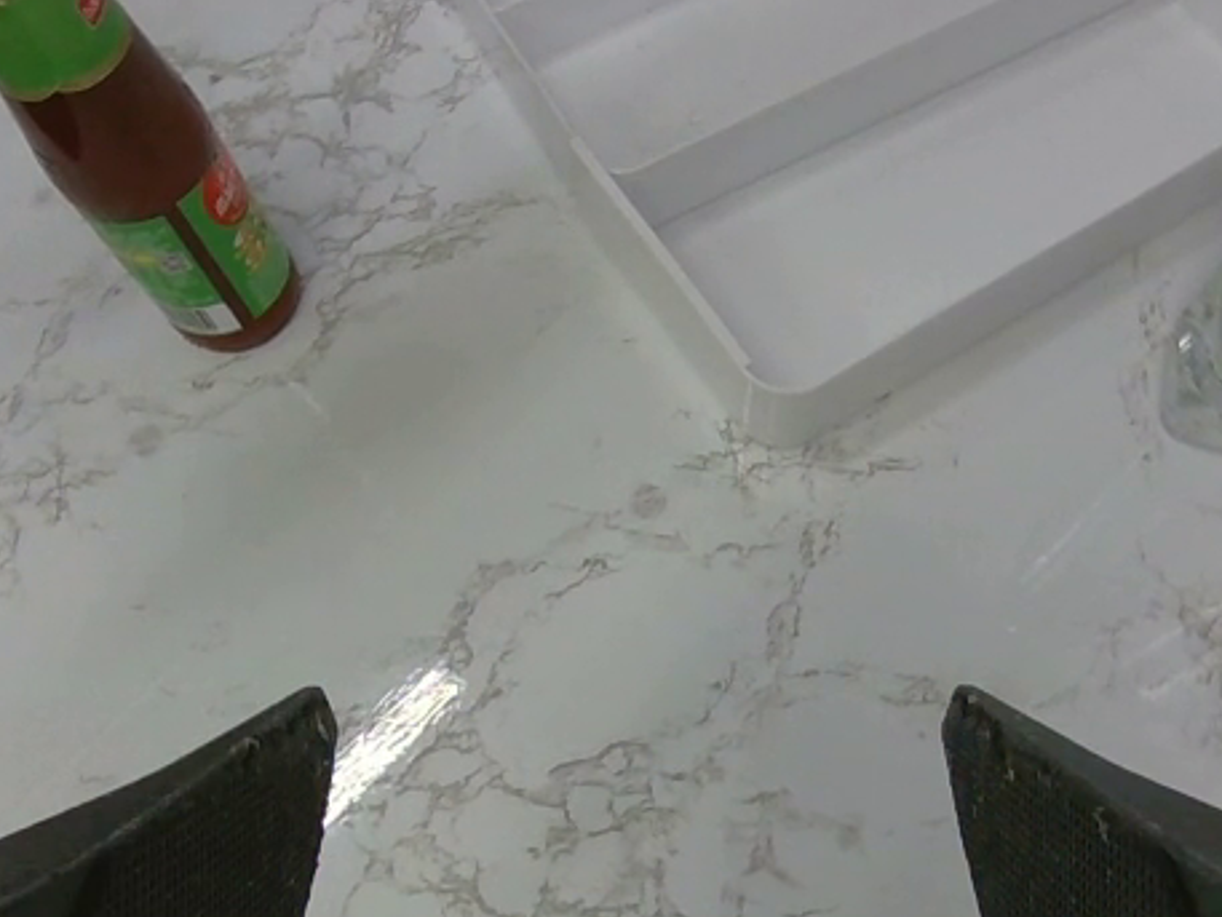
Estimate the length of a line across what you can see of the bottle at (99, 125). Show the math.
Physical span ~ 4.8 cm
Opposite edges: (45, 167), (171, 72)
Span in pixels = sqrt((171 - 45)**2 + (167 - 72)**2) = 158 px
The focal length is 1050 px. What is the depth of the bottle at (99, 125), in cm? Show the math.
Distance from the camera = focal length * physical span / span in pixels = 1050 * 4.8 / 158 = 31.9 cm
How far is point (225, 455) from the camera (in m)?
0.393
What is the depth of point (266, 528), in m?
0.382
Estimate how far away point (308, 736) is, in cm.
14.0
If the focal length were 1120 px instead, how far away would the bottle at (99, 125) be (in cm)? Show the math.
Distance from the camera = focal length * physical span / span in pixels = 1120 * 4.8 / 158 = 34.0 cm
